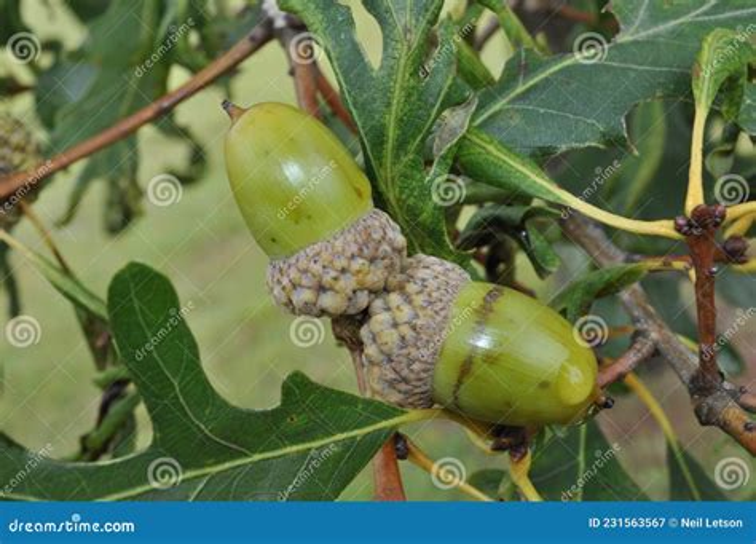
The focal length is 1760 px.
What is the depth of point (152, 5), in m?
0.265
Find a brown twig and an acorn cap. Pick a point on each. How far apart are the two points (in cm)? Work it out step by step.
Brown twig: pixel (704, 289), depth: about 18.9 cm
Acorn cap: pixel (410, 331), depth: about 19.6 cm
Difference in the image plane: about 3.2 cm
Depth difference = 19.6 - 18.9 = 0.7 cm
Distance = sqrt(difference in the image plane^2 + depth difference^2) = sqrt(3.2^2 + 0.7^2) = 3.3 cm
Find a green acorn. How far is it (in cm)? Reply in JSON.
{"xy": [476, 348], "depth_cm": 19.5}
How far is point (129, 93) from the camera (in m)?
0.277
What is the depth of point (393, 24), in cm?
20.6
